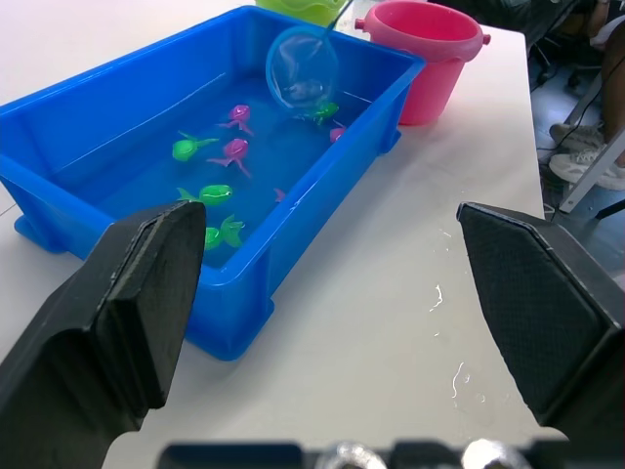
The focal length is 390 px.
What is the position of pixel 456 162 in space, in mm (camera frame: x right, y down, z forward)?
(137, -66, 355)

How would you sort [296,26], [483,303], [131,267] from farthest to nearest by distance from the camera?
[296,26]
[483,303]
[131,267]

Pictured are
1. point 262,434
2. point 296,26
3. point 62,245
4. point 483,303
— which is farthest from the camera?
point 296,26

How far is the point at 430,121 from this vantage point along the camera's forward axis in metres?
0.389

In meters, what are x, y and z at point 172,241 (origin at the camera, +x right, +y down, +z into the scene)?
(-0.026, 0.002, 0.072)

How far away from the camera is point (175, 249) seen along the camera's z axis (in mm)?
73

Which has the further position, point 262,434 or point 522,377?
point 262,434

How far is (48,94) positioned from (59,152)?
38 millimetres

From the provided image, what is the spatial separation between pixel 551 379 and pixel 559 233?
2.7 centimetres

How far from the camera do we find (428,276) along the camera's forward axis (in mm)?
256

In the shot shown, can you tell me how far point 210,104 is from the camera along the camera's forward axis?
346 millimetres

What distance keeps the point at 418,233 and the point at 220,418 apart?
0.600 ft

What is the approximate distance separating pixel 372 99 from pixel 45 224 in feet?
0.885

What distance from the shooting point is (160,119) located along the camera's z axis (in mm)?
310

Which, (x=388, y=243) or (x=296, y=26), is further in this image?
(x=296, y=26)

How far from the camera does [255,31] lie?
359mm

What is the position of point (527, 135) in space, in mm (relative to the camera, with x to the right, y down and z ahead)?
(233, -105, 401)

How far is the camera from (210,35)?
325 millimetres

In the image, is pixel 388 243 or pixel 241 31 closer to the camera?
pixel 388 243

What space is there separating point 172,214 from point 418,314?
0.628 feet

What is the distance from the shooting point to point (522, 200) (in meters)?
0.328

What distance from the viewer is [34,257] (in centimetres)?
23.2
